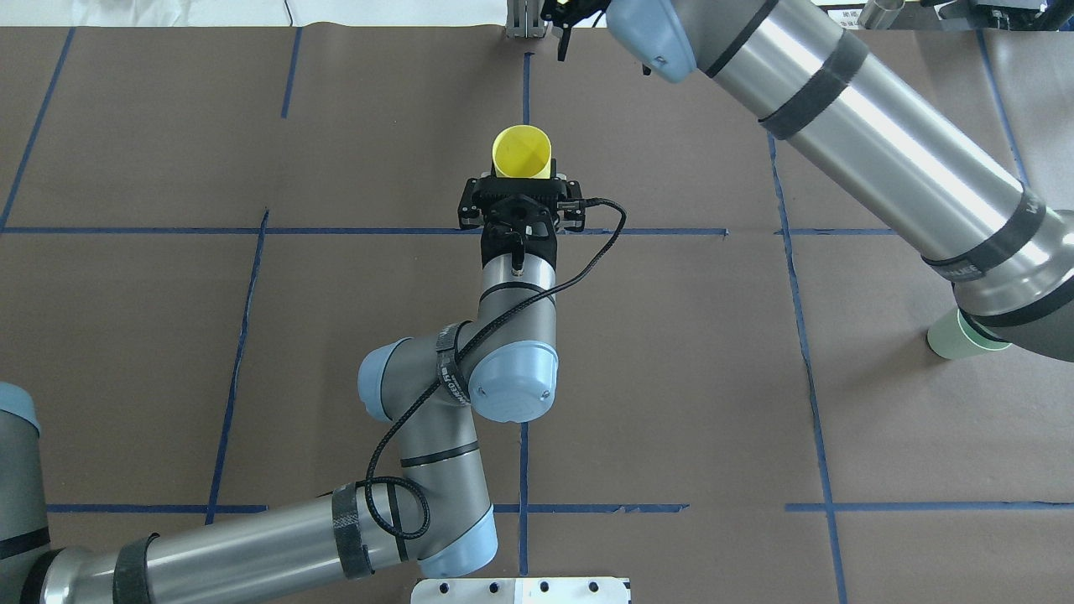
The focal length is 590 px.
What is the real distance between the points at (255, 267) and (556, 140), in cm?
50.5
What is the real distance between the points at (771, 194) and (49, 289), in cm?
109.5
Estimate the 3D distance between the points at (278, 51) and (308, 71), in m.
0.085
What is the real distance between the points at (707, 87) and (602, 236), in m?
0.339
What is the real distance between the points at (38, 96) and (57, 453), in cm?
61.8
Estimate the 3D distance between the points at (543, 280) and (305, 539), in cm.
30.6
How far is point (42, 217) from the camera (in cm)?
89.5
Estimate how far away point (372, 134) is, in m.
0.959
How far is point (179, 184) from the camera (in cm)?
92.8
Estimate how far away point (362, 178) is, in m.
0.930
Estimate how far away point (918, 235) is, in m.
0.417
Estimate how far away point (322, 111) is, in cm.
97.1
